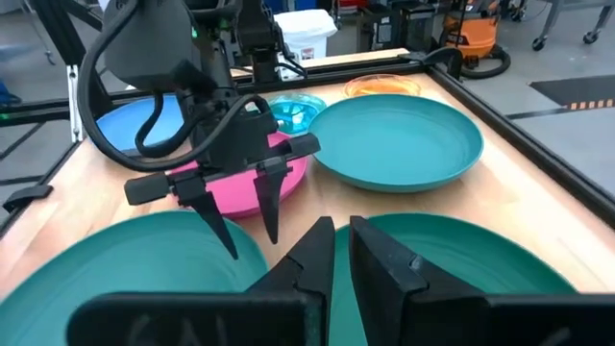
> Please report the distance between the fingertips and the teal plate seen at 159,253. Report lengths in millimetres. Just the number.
302
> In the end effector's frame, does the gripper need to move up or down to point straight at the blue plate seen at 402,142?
down
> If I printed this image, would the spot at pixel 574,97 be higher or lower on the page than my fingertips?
Higher
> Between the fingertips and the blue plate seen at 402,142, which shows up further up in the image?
The blue plate seen at 402,142
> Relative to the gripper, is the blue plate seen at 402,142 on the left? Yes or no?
No
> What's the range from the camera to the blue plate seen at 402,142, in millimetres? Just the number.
486
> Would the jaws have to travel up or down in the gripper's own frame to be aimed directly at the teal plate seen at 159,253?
down
